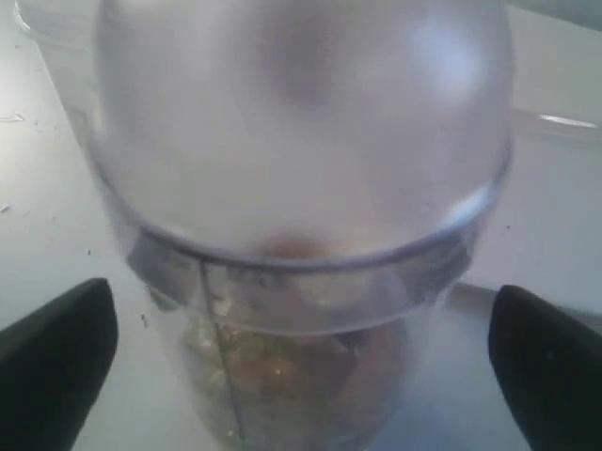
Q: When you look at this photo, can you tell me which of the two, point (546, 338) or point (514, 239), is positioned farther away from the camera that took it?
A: Point (514, 239)
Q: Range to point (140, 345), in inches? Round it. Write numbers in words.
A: Nine inches
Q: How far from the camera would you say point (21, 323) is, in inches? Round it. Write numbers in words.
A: Four inches
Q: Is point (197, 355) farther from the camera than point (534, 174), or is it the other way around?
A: Point (534, 174)
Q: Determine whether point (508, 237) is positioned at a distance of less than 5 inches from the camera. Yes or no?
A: No
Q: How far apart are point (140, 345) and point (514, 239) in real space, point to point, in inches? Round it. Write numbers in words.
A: Eight inches
